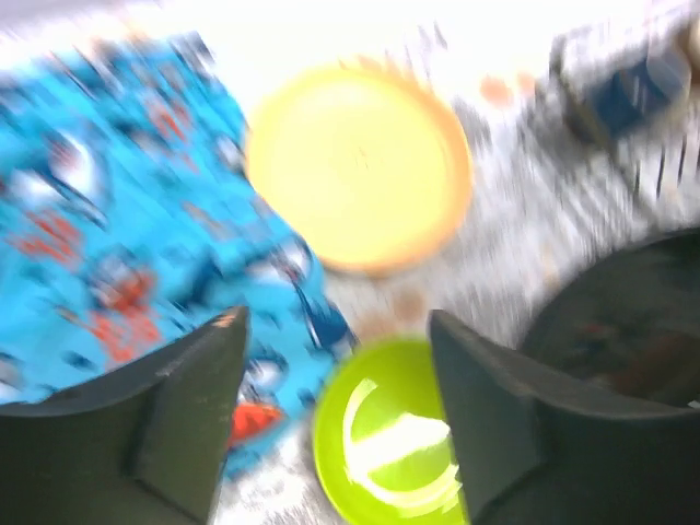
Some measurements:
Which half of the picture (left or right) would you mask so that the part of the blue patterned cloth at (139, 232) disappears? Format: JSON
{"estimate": "left"}
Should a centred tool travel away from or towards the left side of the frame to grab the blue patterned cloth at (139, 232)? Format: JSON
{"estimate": "towards"}
